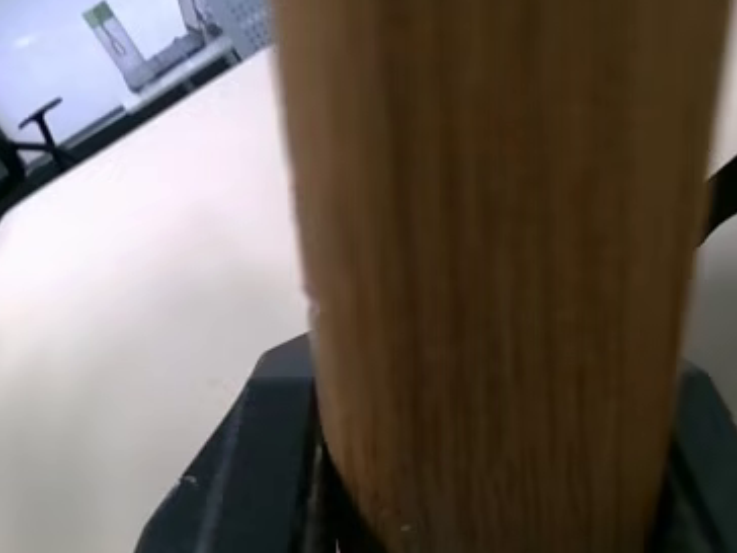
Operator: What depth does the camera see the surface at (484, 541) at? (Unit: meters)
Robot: 0.065m.
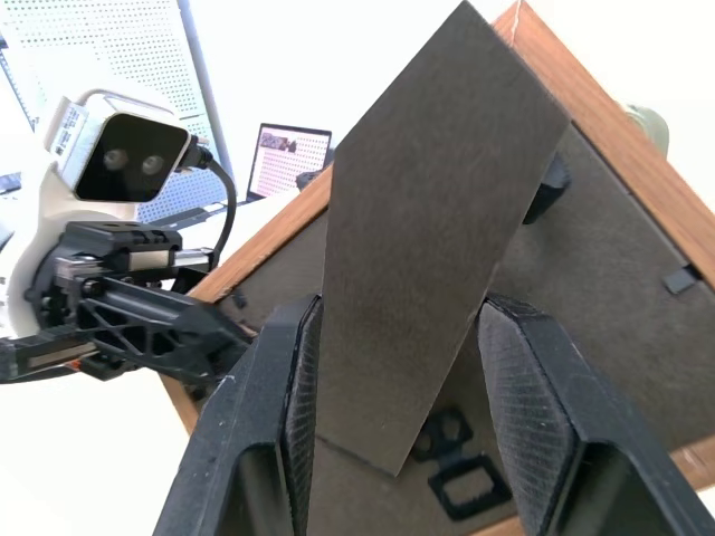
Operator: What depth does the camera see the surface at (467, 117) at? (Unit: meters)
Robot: 0.091m.
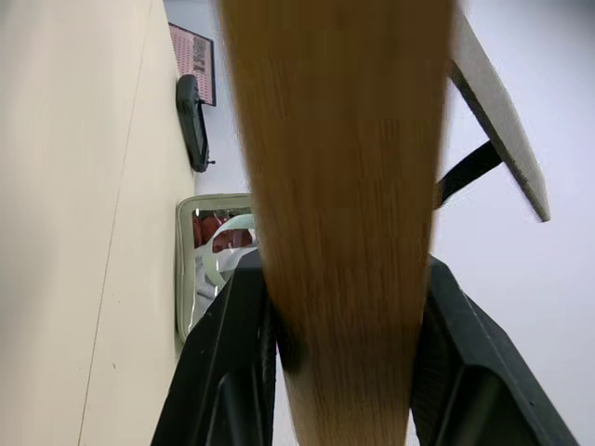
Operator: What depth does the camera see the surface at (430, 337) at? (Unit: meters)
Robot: 0.063m.
